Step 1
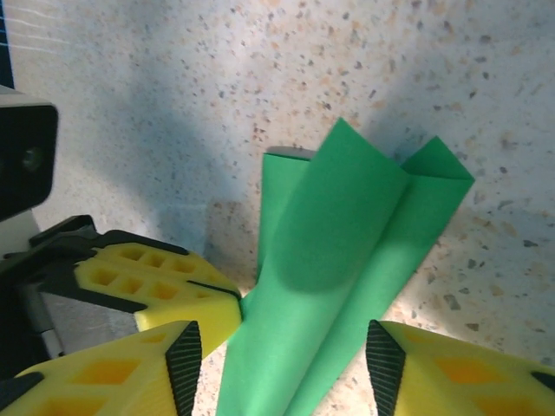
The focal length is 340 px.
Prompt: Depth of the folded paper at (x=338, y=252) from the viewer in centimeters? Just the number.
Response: 9.8

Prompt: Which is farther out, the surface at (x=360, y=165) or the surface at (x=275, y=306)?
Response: surface at (x=275, y=306)

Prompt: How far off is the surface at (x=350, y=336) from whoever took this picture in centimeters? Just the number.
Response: 11.3

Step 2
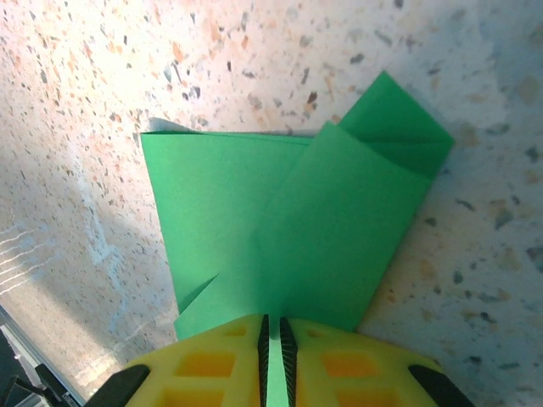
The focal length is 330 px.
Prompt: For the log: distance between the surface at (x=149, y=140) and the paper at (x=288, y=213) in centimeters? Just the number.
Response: 4.7

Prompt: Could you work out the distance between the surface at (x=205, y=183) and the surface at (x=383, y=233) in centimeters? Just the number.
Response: 4.7

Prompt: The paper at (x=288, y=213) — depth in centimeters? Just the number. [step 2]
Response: 7.4

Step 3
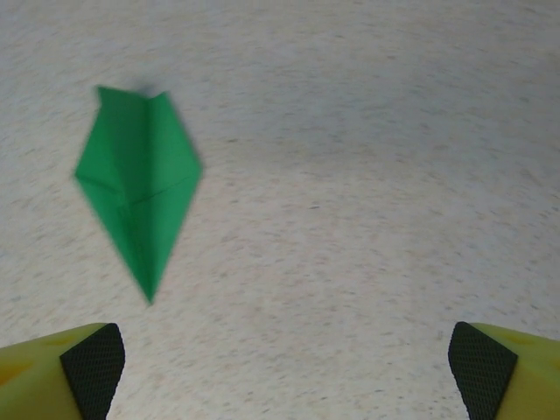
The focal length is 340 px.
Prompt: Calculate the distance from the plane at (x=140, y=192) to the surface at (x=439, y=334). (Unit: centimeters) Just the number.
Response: 28.8

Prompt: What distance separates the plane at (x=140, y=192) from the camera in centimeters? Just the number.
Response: 31.0

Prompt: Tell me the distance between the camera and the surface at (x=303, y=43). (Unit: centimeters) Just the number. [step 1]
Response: 11.6

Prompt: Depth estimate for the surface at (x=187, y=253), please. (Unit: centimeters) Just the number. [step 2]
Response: 10.5

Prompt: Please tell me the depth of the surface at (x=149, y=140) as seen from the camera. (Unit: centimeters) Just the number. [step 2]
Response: 9.3

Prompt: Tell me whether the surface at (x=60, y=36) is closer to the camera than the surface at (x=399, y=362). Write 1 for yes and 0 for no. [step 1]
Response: 0

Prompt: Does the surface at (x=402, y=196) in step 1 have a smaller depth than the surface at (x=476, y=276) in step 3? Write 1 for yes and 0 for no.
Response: 1

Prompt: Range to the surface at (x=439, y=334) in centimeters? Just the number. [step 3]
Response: 28.8

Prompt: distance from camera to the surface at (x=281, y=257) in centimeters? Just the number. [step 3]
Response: 30.7

